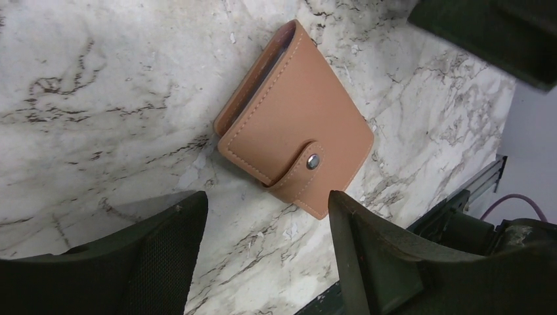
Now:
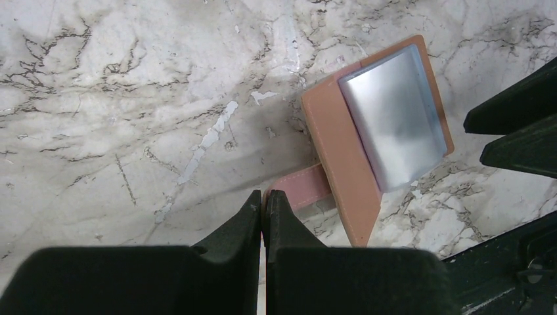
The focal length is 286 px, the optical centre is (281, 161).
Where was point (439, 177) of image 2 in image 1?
[379, 191]
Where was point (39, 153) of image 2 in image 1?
out of view
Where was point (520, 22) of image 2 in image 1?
[452, 55]
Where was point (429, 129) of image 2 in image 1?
moved
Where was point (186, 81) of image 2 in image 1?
[163, 105]
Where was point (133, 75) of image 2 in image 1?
[84, 96]
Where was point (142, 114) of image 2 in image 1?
[97, 154]
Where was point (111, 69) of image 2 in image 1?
[45, 87]
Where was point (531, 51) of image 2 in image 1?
[452, 80]
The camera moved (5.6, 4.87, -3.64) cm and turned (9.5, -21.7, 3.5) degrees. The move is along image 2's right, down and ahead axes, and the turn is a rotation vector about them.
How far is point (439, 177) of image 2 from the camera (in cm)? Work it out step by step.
Match in image 1: (379, 191)
Lens distortion: small
Without the rotation = (379, 191) rotated by (-9.5, 21.7, -3.5) degrees = (537, 243)
Shift in x = 537 - 439 = 98 px
Pixels from centre = 537 - 281 = 256 px
Depth = (focal length × move right - pixels from centre × move ahead) / shift = (286 × 5.6 - 256 × (-3.64)) / 98 = (1601.6 - (-931.84)) / 98 = 2533.44 / 98 = 25.9 cm
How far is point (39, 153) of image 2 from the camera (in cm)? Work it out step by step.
Match in image 1: out of view, so can't triangulate
Depth ≈ 15.2 cm
